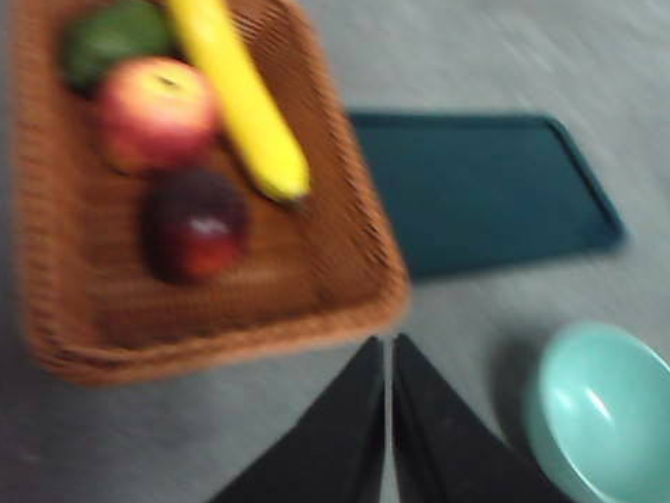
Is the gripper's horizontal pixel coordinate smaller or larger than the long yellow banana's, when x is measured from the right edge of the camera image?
Smaller
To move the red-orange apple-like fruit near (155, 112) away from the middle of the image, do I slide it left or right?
Left
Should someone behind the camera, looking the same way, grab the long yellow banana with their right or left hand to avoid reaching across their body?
Left
